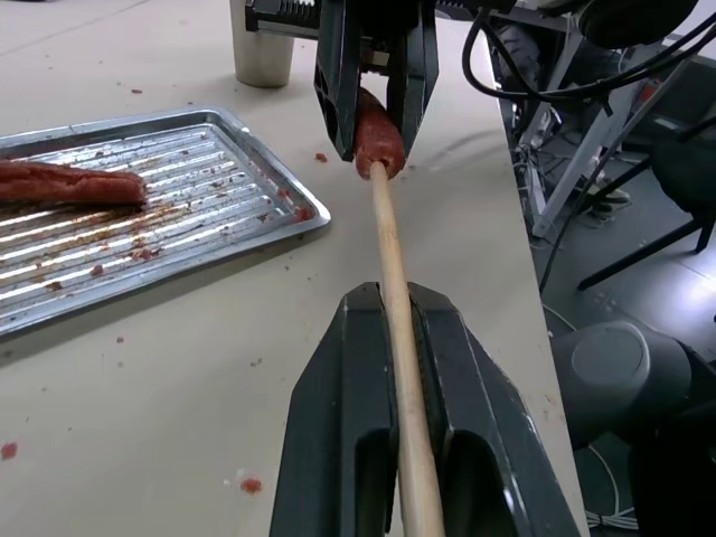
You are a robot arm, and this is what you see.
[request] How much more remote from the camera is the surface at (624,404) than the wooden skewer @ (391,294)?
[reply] Approx. 25.6 centimeters
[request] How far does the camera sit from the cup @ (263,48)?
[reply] Approx. 35.8 centimeters
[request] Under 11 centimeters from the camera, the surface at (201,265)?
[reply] No
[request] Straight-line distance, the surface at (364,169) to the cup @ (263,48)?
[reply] Approx. 27.8 centimeters
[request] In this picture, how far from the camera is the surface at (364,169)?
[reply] Approx. 13.8 centimeters
